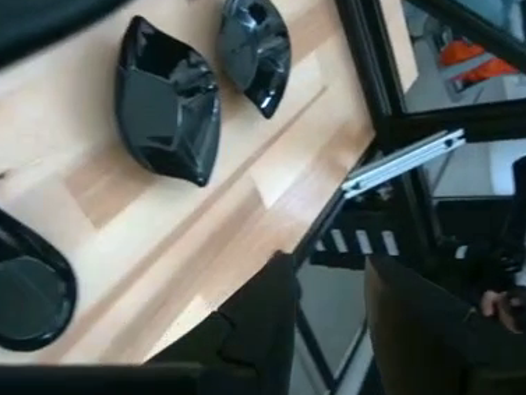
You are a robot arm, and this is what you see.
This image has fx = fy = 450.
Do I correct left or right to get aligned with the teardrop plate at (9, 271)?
Left.
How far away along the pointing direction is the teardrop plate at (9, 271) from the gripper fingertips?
3.8 in.
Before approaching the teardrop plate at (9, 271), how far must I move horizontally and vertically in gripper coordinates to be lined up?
Left 5.9 in, down 2.1 in.
